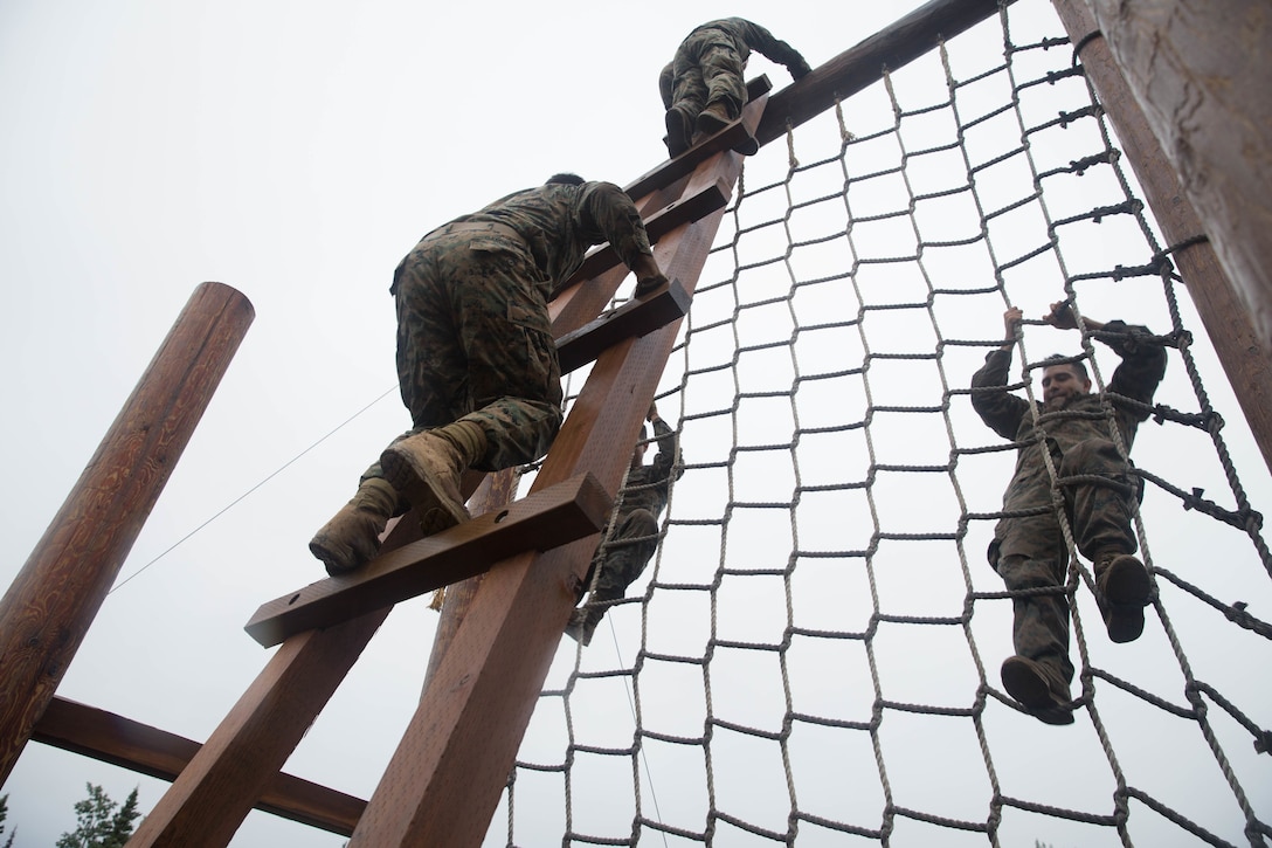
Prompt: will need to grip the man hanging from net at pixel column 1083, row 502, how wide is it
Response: 0.53 m

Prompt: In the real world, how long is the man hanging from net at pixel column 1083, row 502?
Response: 1.73 m

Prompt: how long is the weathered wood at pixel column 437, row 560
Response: 0.89 m

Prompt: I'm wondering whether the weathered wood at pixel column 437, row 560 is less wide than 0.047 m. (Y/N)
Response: N

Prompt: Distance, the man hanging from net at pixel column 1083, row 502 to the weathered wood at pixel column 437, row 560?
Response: 2.70 m

